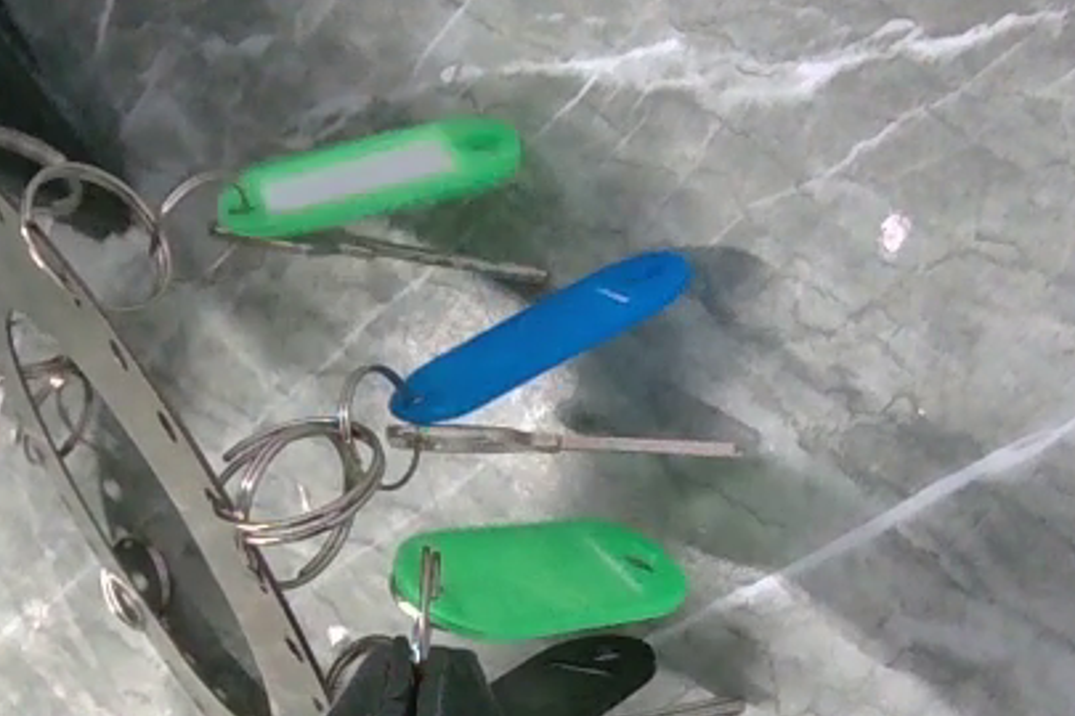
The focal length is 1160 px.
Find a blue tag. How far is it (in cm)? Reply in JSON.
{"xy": [548, 332], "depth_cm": 16.2}
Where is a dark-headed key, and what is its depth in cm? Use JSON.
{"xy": [572, 680], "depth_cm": 17.7}
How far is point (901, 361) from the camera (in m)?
0.159
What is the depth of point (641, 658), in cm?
18.4
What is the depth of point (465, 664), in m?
0.134
